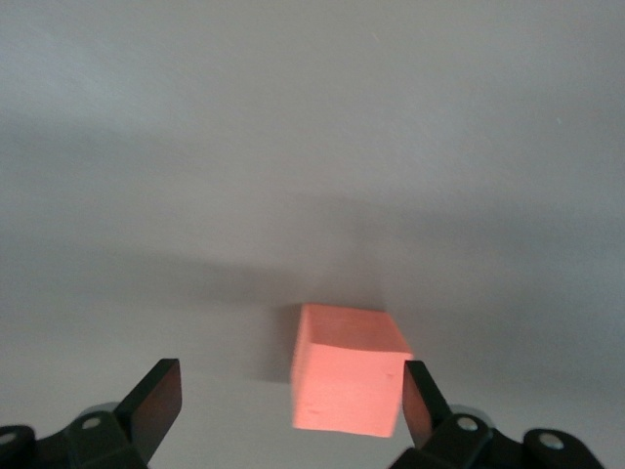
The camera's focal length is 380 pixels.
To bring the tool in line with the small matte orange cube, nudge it right.
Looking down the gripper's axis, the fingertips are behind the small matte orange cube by 5.5 centimeters.
